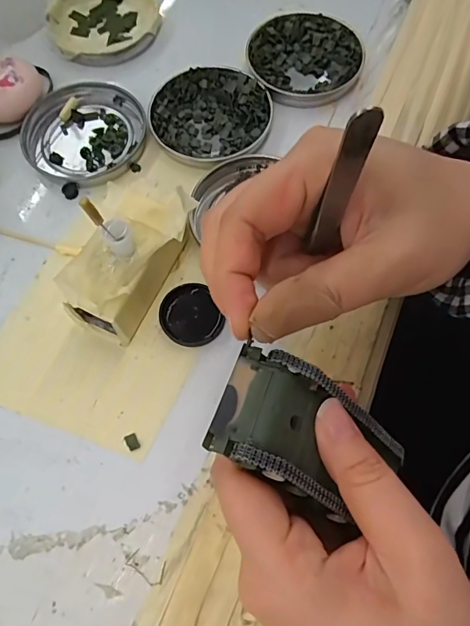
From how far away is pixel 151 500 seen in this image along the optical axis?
21.3 centimetres

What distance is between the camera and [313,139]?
0.161m

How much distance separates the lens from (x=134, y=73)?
33.4 cm

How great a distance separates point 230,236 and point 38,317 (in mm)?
148

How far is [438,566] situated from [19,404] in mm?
206

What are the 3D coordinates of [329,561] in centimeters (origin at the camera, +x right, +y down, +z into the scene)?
(3.1, 8.1, 13.9)

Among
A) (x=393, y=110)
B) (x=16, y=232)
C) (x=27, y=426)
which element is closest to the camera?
(x=27, y=426)

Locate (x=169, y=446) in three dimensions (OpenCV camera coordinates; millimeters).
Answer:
(-33, 69, 223)

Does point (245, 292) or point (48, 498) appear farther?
point (48, 498)

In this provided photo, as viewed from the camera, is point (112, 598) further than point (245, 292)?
Yes

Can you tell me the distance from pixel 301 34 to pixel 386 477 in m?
0.309

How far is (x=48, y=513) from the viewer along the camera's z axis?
0.694 ft

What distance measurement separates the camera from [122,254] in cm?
22.8

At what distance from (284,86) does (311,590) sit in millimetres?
301

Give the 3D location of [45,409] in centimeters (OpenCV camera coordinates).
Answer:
(-10.0, 5.1, 23.2)

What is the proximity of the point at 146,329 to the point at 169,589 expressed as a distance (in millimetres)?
131

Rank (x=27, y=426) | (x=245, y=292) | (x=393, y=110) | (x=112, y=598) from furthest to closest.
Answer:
(x=393, y=110) → (x=27, y=426) → (x=112, y=598) → (x=245, y=292)

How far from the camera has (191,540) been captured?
0.204m

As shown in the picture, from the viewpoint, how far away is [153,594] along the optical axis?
7.71 inches

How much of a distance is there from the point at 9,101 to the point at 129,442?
23.6cm

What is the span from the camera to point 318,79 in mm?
322

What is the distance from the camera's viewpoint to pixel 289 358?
6.43 inches

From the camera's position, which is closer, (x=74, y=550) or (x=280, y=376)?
(x=280, y=376)
